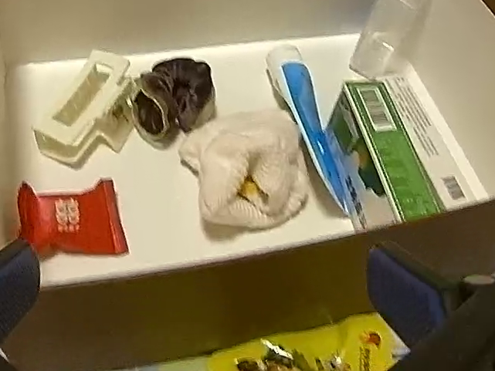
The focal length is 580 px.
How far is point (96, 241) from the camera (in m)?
0.329
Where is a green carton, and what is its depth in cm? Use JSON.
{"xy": [390, 149], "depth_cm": 33.9}
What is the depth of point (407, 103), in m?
0.390
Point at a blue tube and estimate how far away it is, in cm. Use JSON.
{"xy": [305, 102], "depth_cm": 39.4}
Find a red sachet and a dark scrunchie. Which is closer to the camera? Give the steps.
Red sachet: at (69, 218), depth ≈ 32.3 cm
Dark scrunchie: at (177, 99), depth ≈ 40.1 cm
Depths: 32.3 < 40.1
Closer: red sachet
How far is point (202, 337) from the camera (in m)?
0.275
